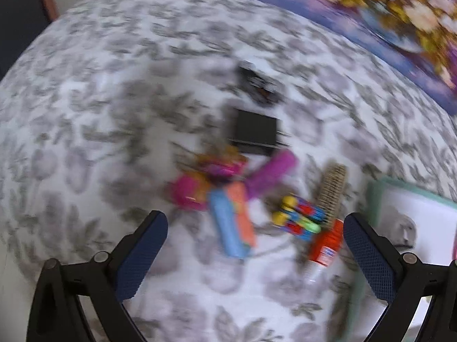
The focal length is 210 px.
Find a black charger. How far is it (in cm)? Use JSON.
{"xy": [255, 130], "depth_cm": 22.0}
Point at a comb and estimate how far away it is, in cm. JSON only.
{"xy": [332, 188], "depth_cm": 21.9}
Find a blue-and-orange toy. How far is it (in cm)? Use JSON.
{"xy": [234, 224], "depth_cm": 16.4}
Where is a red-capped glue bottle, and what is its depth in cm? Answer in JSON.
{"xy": [325, 247], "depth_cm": 19.0}
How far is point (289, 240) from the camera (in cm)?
20.6
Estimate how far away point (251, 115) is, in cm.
22.5
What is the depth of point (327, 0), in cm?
32.6
